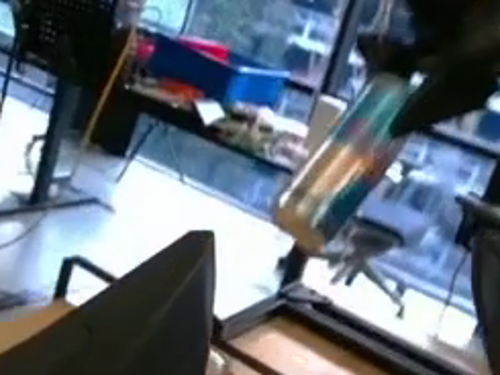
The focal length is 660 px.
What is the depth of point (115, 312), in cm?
7.5
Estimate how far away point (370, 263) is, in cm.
333.9
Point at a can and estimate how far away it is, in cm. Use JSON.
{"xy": [341, 174], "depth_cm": 47.6}
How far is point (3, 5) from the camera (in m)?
4.453
